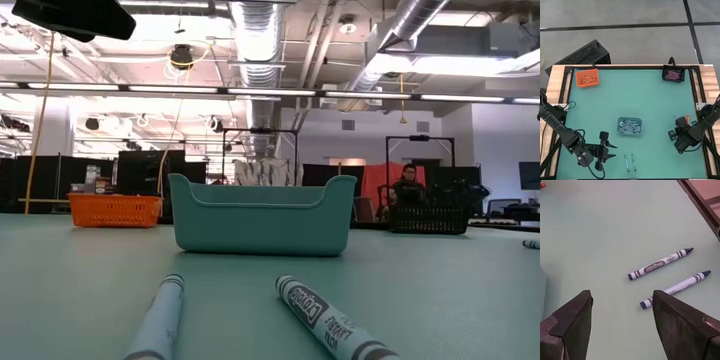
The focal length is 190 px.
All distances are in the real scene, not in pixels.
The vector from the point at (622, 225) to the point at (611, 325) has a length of 16.7 cm.
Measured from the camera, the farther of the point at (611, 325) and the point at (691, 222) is the point at (691, 222).
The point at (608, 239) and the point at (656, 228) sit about 7.5 cm from each other.
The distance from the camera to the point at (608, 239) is 30.5 cm.
